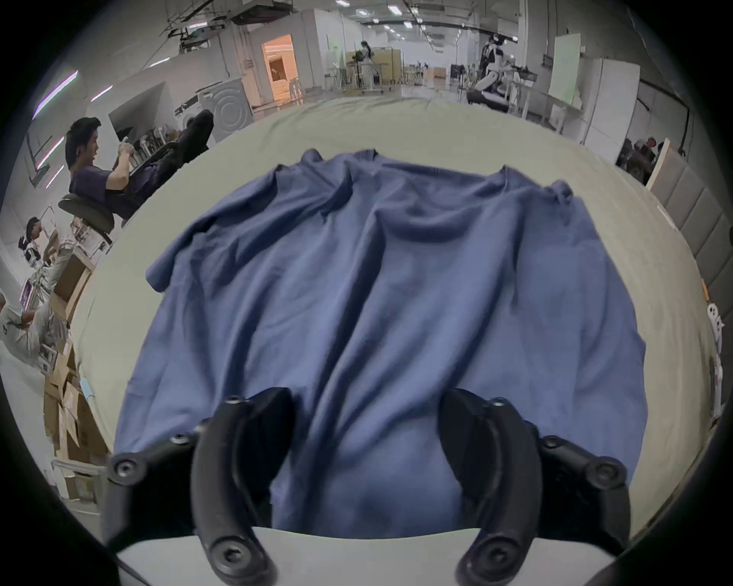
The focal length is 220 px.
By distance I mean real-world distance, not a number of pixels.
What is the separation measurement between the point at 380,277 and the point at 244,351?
0.131 metres

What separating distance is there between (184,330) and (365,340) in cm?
17.6

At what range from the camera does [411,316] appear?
160 millimetres

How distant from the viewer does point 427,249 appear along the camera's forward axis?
19.2cm

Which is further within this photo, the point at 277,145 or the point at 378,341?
the point at 277,145

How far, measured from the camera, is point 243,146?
0.371 metres

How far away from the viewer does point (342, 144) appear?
0.290 m

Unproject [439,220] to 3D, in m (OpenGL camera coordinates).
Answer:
(0.071, 0.072, -0.196)

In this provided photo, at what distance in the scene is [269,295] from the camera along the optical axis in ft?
0.599

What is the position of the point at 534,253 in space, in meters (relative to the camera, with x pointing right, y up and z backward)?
(0.169, 0.041, -0.175)

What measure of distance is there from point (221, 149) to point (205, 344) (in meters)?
0.542

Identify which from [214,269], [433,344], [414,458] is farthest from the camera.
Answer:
[214,269]

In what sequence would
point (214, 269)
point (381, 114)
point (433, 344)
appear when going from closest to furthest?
point (433, 344)
point (214, 269)
point (381, 114)

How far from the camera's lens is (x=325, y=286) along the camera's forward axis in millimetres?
178

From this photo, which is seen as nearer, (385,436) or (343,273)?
(385,436)

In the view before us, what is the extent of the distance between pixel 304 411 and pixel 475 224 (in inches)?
8.74

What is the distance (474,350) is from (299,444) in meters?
0.138

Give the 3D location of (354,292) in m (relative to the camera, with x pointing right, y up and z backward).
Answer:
(-0.010, 0.001, -0.165)

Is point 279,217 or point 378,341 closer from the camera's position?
point 378,341

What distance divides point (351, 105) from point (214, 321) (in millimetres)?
706

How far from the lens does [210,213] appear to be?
23.6cm

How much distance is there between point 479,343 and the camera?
0.145 meters

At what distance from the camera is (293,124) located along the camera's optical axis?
413 mm
